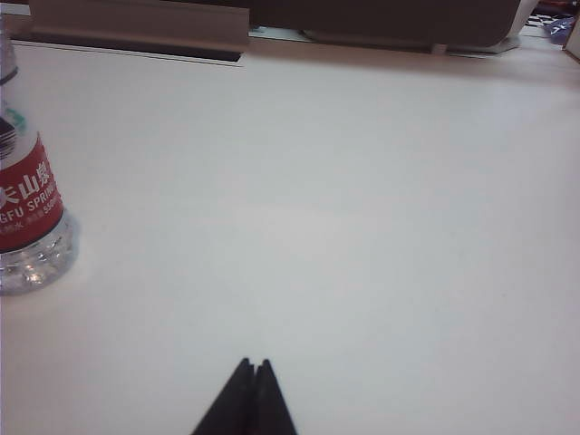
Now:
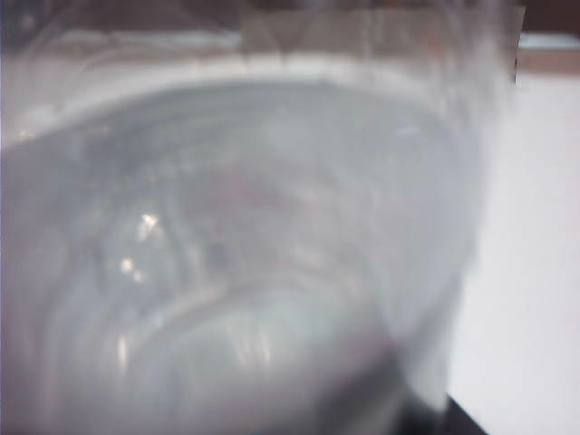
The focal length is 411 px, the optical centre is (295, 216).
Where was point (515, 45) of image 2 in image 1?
[245, 34]
